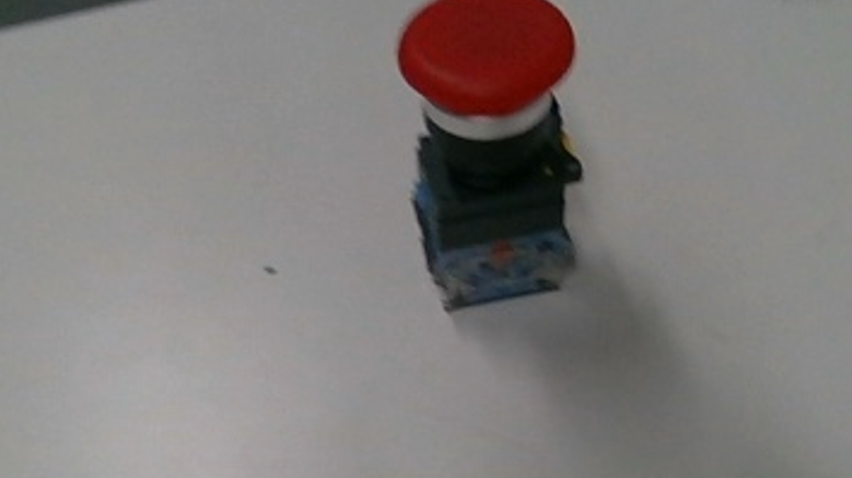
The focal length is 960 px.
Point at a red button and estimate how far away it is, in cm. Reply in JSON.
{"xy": [486, 49], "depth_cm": 19.8}
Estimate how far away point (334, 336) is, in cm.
24.8
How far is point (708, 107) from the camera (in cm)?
28.5
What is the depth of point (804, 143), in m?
0.274
